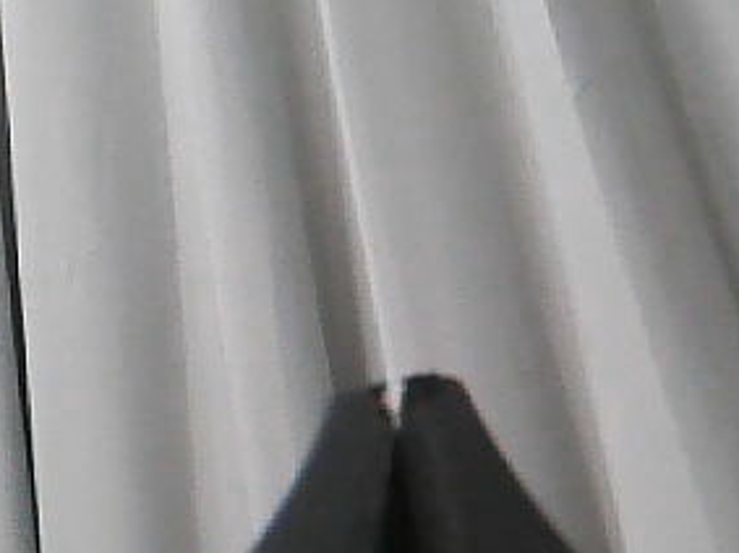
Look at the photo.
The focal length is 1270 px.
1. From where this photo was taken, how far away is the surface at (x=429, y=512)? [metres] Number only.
0.091
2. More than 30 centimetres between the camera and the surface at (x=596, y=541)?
yep
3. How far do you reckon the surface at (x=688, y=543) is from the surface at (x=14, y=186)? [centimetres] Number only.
59.2
